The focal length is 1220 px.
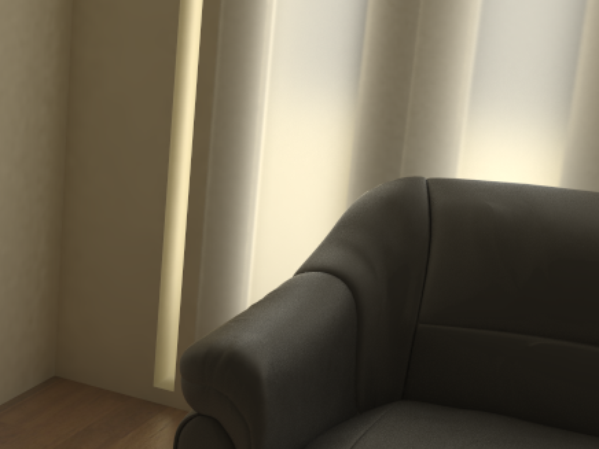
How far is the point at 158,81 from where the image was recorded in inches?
136

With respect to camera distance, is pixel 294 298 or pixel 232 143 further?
pixel 232 143

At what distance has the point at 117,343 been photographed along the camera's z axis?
368 cm

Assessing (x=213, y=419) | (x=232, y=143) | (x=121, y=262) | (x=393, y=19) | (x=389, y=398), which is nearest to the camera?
(x=213, y=419)

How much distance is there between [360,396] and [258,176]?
2.66 feet

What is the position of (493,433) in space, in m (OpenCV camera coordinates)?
(0.40, 0.43, 2.54)

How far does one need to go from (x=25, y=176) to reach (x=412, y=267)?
4.03 feet

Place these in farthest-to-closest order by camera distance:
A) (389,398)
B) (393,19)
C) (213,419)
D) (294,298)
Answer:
1. (393,19)
2. (389,398)
3. (294,298)
4. (213,419)

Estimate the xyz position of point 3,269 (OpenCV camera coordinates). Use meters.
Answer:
(-0.84, 0.13, 3.43)

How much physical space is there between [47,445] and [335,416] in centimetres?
101

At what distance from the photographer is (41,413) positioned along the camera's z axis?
3.51 m

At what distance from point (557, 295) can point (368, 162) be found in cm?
75

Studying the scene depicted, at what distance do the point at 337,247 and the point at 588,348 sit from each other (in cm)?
62

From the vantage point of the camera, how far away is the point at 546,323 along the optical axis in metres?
2.69

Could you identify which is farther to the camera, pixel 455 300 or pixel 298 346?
pixel 455 300

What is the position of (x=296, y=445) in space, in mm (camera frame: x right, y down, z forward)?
(-7, 451, 2487)

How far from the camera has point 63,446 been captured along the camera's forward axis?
332 centimetres

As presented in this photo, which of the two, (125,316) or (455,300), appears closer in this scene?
(455,300)

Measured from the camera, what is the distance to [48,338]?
3.72 m

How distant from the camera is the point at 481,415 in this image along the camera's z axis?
2.66 meters

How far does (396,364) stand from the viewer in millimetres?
2832

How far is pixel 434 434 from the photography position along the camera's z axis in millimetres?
2510

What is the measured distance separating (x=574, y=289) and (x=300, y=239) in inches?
36.2
